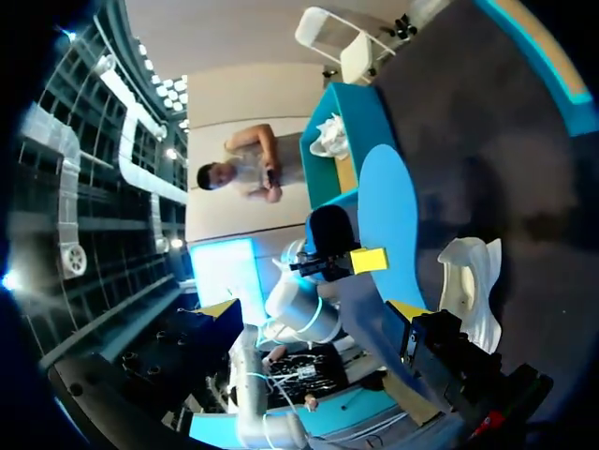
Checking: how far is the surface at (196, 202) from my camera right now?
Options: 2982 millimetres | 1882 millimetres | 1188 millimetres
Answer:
1882 millimetres
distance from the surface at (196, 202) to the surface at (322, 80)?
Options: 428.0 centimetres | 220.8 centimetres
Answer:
220.8 centimetres
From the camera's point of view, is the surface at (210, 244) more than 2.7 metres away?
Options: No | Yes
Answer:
No
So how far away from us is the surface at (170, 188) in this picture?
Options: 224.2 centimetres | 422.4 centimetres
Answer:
422.4 centimetres
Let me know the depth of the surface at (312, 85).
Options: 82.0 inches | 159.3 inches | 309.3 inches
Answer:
82.0 inches
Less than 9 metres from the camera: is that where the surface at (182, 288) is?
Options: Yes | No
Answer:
Yes
